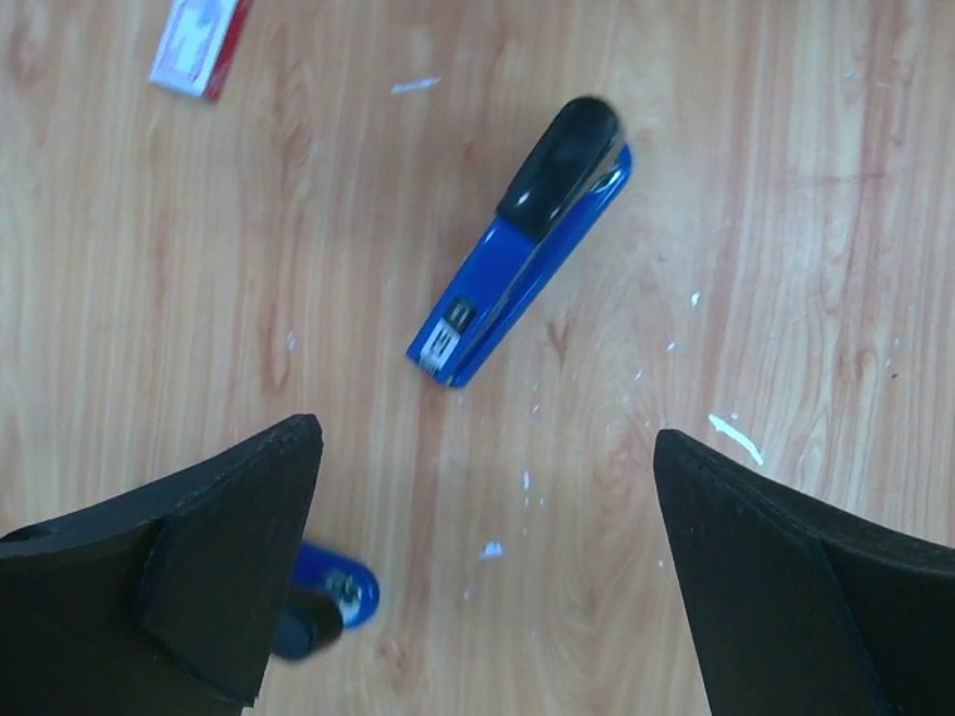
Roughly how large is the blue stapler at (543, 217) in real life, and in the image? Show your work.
Actual span ≈ 14.0 cm
Edges: (433, 375), (616, 113)
Span in pixels = √((616 - 433)² + (375 - 113)²) = 320 px
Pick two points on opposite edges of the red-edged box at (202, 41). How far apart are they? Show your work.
Actual span ≈ 4.0 cm
Edges: (165, 29), (233, 52)
Span in pixels = √((233 - 165)² + (52 - 29)²) = 72 px
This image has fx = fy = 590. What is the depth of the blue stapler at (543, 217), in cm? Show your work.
Distance from the camera = focal length × actual span / span in pixels = 590 × 14.0 / 320 = 25.8 cm
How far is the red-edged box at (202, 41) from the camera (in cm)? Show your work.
Distance from the camera = focal length × actual span / span in pixels = 590 × 4.0 / 72 = 32.8 cm
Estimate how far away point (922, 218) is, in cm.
27.0
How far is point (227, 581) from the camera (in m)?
0.100
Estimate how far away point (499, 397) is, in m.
0.308
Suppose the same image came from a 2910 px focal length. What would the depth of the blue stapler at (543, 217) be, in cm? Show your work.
Distance from the camera = focal length × actual span / span in pixels = 2910 × 14.0 / 320 = 127.3 cm
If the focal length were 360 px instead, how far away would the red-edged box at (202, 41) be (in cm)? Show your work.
Distance from the camera = focal length × actual span / span in pixels = 360 × 4.0 / 72 = 20.0 cm
